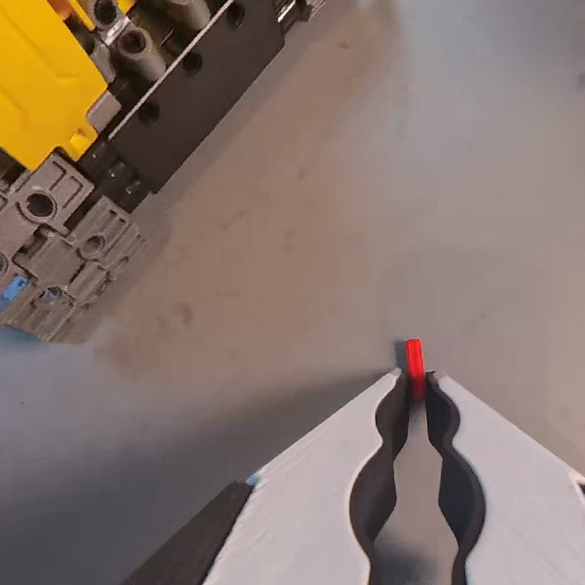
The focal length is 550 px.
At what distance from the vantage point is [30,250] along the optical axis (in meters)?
0.15

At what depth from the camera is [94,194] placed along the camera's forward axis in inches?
5.96

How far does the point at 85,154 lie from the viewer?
14.8 cm

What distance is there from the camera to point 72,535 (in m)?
0.16

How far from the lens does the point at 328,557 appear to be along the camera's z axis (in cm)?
7.4

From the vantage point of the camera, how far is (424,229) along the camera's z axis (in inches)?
6.49

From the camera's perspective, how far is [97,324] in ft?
0.58

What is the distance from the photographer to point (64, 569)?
0.504 feet

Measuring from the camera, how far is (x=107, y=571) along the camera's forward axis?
0.15 metres
